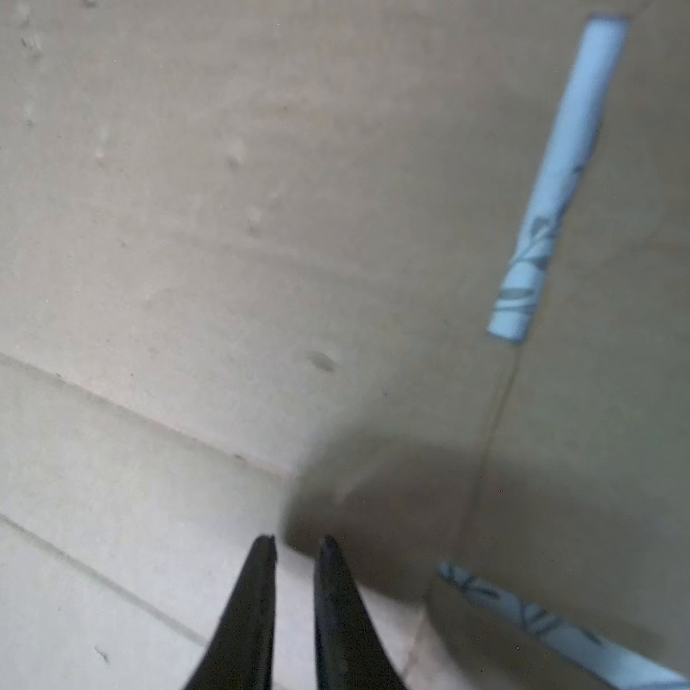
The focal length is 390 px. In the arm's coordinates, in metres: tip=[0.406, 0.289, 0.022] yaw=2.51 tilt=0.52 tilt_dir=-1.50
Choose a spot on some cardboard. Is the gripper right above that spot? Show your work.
Cardboard: pixel (156, 228)
Spot straight below the gripper: (303, 535)
Gap right in the picture ~ -0.042 m
Gap up in the picture ~ 0.077 m
Picture right, in the arm's axes = (cos(yaw), sin(yaw)) = (cos(2.51), sin(2.51)) = (-0.807, 0.590)
Picture up, in the arm's axes = (-sin(yaw), cos(yaw)) = (-0.590, -0.807)
Move = gap right * picture right + gap up * picture up = -0.042 * (-0.807, 0.590) + 0.077 * (-0.590, -0.807) = (-0.012, -0.087) m
New position = tip + move = (0.406, 0.289) + (-0.012, -0.087) = (0.394, 0.202) m
Distance to move = sqrt((-0.012)**2 + (-0.087)**2) = 0.088 m
Lined up (within 0.02 m)? 0.088 >= 0.02, so no
